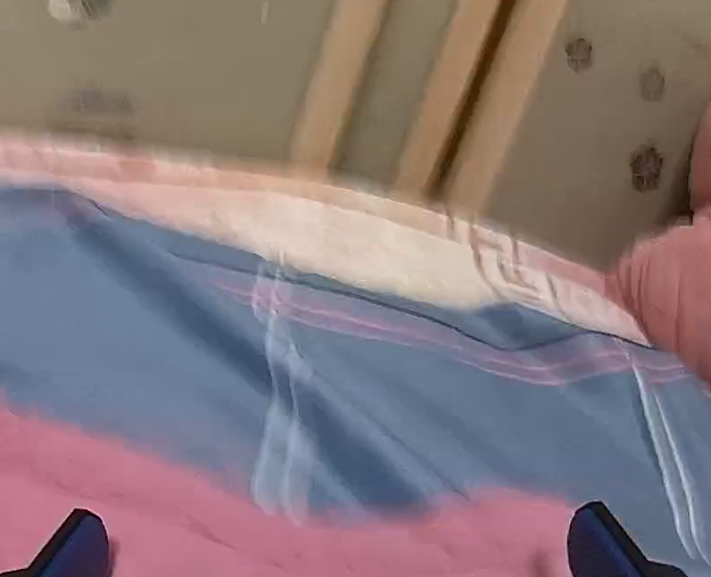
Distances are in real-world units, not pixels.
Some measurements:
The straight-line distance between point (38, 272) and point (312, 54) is 41.3 centimetres.
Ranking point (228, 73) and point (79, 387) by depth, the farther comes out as point (228, 73).
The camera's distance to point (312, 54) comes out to 58.8 centimetres.
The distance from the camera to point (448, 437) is 29.0 centimetres.
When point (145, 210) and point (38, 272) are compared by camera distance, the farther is point (145, 210).
